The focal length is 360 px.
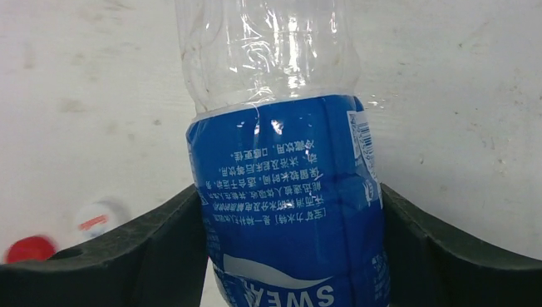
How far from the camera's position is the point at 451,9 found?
19.4 cm

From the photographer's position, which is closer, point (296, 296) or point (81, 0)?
point (296, 296)

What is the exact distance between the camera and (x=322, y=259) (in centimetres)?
9.7

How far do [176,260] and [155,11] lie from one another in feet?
0.635

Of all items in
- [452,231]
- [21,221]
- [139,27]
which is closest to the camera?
[452,231]

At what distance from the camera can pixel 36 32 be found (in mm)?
266

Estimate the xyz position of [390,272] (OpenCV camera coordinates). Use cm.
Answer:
(3.8, 3.8, 11.3)

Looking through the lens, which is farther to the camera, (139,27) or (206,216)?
(139,27)

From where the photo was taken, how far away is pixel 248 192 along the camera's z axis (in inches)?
4.01

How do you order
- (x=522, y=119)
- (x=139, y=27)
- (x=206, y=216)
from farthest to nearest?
1. (x=139, y=27)
2. (x=522, y=119)
3. (x=206, y=216)

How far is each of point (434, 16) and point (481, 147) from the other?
79 mm

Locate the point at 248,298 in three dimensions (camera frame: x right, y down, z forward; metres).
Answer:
(-0.006, 0.041, 0.105)

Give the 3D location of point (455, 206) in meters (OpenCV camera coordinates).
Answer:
(0.102, 0.030, 0.193)

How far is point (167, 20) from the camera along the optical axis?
0.240 metres

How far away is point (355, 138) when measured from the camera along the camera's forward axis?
0.106m

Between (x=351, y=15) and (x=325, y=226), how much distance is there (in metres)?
0.154

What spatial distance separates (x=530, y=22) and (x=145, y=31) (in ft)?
0.769

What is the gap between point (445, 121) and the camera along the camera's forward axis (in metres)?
0.195

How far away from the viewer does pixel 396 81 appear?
7.94 inches

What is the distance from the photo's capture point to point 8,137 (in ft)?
0.886

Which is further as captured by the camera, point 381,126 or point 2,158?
point 2,158

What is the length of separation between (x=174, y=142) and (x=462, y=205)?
0.177m

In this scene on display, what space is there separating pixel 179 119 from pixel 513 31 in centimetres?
20.4
